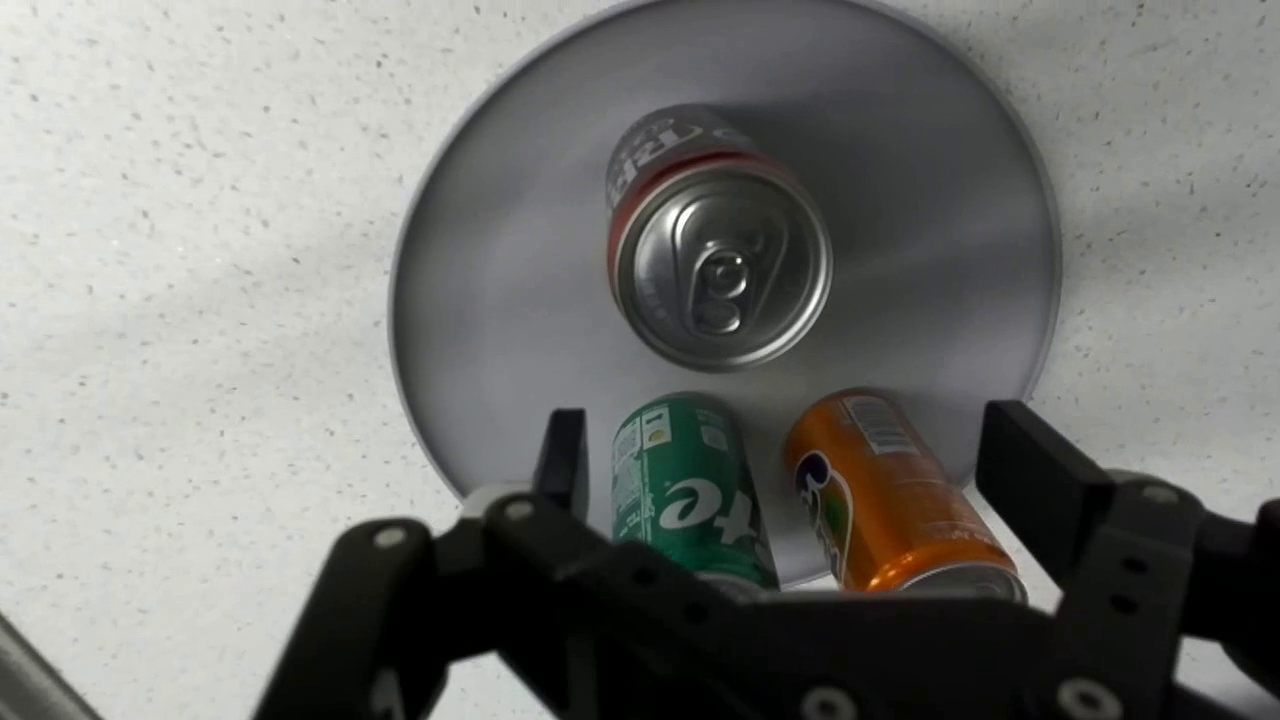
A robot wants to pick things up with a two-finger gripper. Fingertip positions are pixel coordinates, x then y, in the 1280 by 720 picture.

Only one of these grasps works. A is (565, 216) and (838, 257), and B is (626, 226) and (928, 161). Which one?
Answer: A

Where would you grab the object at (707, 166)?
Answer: [[582, 294], [836, 180]]

